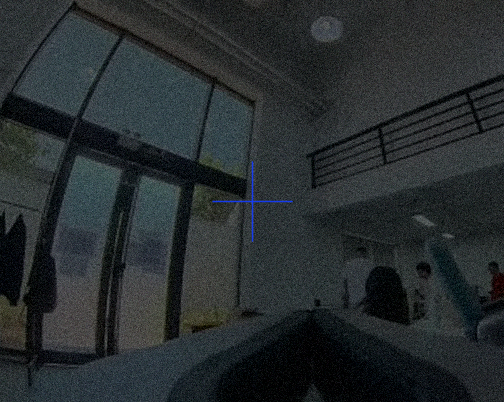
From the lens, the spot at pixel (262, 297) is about 3.6 meters away.
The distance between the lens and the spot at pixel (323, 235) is 4.7 meters.
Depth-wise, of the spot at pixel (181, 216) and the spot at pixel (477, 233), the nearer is the spot at pixel (181, 216).
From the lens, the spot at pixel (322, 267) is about 4.5 meters away.
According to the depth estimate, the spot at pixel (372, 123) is 3.8 meters from the camera.
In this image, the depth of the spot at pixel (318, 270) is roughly 4.4 meters.
